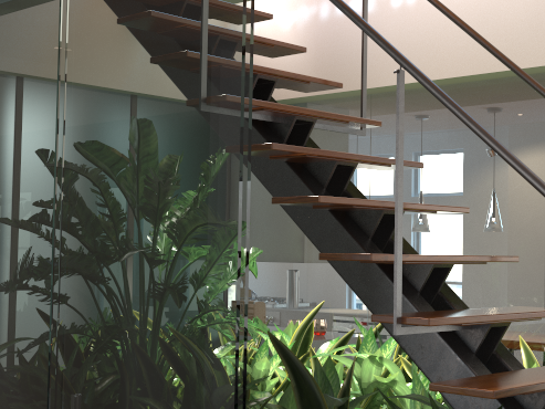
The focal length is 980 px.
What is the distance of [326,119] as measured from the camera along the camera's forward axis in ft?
11.4

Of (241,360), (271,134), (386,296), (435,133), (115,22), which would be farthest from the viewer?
(435,133)

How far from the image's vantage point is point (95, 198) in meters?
3.19

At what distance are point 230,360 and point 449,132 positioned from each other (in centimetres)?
285

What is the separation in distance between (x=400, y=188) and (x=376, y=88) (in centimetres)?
291

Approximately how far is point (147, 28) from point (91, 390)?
1156mm

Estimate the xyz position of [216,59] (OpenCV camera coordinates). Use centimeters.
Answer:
(-16, -41, 280)

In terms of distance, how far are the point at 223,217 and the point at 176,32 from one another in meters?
0.60

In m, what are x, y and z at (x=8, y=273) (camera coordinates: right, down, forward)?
(-0.94, 0.25, 3.55)

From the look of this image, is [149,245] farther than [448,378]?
Yes

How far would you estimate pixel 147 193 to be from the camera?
2997 mm

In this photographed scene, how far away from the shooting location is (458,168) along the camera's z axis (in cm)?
516

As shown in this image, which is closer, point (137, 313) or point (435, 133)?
point (137, 313)

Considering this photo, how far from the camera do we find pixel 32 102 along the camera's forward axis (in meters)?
3.49

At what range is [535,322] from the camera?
3.08m

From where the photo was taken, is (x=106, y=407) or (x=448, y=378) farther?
(x=106, y=407)

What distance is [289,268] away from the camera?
19.7 ft

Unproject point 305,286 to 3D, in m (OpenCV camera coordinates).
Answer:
(0.20, 0.50, 5.91)

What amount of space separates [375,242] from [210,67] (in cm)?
84

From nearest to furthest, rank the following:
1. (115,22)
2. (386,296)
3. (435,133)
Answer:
(386,296), (115,22), (435,133)

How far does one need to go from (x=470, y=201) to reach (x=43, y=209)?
2.48 metres

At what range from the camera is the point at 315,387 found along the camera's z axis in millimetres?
3198

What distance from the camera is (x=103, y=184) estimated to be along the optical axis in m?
3.16
